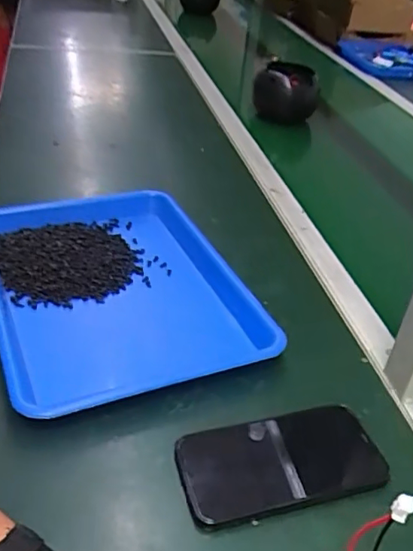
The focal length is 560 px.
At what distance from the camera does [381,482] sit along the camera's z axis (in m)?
0.42

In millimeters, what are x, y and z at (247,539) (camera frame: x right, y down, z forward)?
(29, 185, 384)

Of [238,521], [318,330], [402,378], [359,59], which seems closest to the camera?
[238,521]

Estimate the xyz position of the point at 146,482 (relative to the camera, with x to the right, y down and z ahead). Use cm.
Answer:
(-4.6, 15.7, 41.7)

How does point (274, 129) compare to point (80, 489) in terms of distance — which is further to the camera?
point (274, 129)

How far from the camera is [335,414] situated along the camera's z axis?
18.55 inches

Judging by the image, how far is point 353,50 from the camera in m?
1.43

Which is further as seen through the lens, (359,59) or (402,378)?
(359,59)

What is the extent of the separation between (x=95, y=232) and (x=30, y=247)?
8.4 cm

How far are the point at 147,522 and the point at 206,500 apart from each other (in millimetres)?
44

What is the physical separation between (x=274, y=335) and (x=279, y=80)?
2.137 ft

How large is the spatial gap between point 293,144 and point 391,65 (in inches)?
21.23

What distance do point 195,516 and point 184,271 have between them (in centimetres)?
30.2

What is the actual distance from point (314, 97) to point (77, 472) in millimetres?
806

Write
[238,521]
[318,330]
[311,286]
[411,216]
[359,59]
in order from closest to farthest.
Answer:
[238,521] < [318,330] < [311,286] < [411,216] < [359,59]

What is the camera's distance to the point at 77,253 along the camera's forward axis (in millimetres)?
630

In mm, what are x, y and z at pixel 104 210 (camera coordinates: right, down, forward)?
(-130, -83, 720)

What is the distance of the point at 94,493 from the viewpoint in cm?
41.0

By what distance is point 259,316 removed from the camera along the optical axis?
1.800 feet

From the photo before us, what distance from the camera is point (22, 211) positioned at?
2.254 feet

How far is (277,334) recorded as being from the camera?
51.9cm

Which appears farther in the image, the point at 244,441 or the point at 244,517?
the point at 244,441

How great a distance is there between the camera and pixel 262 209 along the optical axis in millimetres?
828
